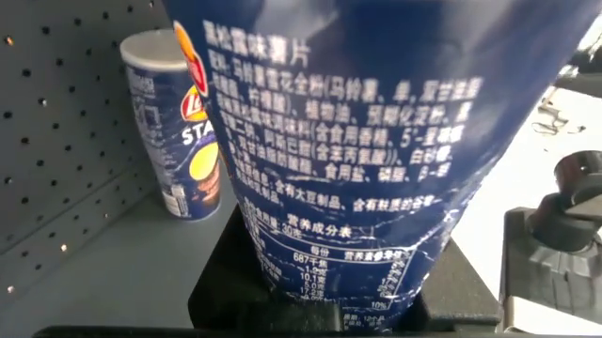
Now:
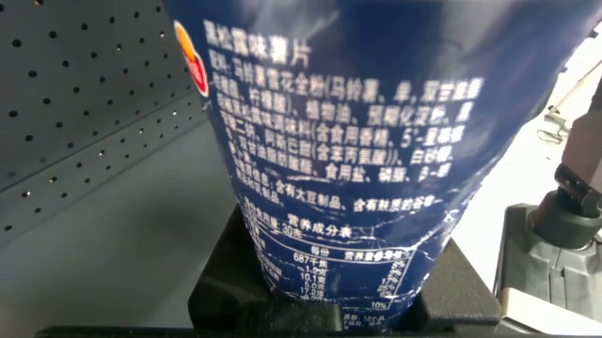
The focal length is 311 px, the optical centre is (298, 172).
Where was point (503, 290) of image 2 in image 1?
[508, 299]
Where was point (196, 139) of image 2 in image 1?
hidden
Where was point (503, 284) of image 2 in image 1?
[507, 292]
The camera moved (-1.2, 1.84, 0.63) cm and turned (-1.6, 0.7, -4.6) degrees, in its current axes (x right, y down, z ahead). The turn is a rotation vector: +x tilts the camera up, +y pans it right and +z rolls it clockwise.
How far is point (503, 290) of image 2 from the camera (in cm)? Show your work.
Match in image 1: (508, 299)
Lens distortion: small
Without the rotation = (508, 299) rotated by (1.6, -0.7, 4.6) degrees = (490, 304)
Disparity in y = 304 - 290 = 14 px
Pixels from centre = 304 - 172 = 132 px
Depth = (focal length * move down - pixels from centre * move ahead) / disparity = (311 * 1.84 - 132 * 0.63) / 14 = (572.24 - 83.16) / 14 = 489.08 / 14 = 34.9 cm
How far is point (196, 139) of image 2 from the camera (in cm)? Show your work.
Match in image 1: hidden, so can't triangulate
Depth ~ 39.7 cm
